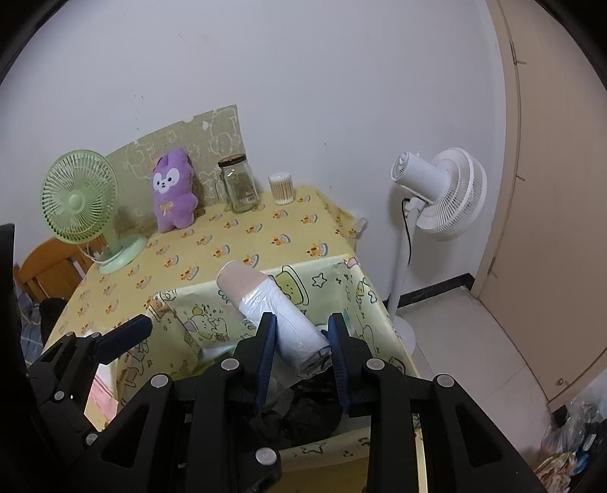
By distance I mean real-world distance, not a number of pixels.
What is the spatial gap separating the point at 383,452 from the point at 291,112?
0.685m

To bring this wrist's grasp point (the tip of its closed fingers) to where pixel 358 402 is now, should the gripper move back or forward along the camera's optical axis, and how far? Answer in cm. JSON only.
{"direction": "back", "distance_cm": 6.5}

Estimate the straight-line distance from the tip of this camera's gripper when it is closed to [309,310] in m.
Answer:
0.095

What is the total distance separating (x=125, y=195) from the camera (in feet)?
1.885

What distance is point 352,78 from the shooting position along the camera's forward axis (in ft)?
1.656

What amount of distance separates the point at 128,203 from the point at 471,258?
1.543 meters

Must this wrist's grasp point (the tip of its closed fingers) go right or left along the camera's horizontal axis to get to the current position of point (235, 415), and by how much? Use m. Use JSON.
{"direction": "left", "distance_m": 0.024}

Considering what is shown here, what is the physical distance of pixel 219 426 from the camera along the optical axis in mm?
50

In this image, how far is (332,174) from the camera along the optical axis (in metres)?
0.676

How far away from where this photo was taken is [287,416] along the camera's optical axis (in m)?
0.155

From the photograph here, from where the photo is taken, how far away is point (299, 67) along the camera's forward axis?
0.473 m

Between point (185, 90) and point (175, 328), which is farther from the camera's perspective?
point (185, 90)

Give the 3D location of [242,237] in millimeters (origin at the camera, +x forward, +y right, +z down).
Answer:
(465, -120, -49)

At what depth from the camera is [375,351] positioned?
0.482 ft

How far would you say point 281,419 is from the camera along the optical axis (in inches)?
6.11

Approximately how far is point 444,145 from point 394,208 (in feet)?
1.030

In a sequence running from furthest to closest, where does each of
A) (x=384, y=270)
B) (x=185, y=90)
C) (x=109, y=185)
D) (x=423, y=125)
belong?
(x=384, y=270)
(x=423, y=125)
(x=185, y=90)
(x=109, y=185)

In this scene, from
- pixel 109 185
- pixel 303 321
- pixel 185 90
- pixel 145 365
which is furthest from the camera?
pixel 185 90

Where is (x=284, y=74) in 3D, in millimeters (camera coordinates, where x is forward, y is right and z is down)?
(481, -46, -501)

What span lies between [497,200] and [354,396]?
1210mm

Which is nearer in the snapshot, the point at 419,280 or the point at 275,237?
the point at 275,237

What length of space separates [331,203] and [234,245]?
36.7cm

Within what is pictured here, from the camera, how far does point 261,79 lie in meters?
0.480

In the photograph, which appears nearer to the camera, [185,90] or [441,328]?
[185,90]

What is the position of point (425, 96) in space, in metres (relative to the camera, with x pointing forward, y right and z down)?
(0.545, 0.403, -0.537)

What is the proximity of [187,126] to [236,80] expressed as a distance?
18.7 cm

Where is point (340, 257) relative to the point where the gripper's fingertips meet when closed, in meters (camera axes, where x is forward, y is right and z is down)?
(0.077, 0.033, -0.040)
